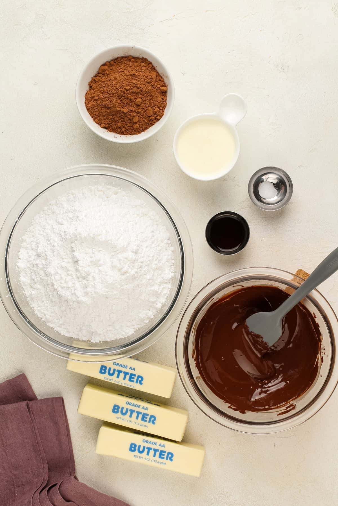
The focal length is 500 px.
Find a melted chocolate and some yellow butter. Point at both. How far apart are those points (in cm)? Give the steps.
Melted chocolate: at (249, 354), depth ~ 51.1 cm
Yellow butter: at (128, 373), depth ~ 55.2 cm
Gap in the image plane ~ 13.0 cm
Depth gap = 55.2 - 51.1 = 4.1 cm
Straight-line distance = sqrt(gap in the image plane**2 + depth gap**2) = sqrt(13.0**2 + 4.1**2) = 13.6 cm
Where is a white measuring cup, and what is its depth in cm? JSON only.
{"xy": [227, 117], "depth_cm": 55.3}
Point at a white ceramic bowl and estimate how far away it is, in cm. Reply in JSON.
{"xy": [93, 72], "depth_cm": 54.5}
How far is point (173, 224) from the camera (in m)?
0.534
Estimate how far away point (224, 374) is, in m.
0.514
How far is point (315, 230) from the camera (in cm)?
56.6
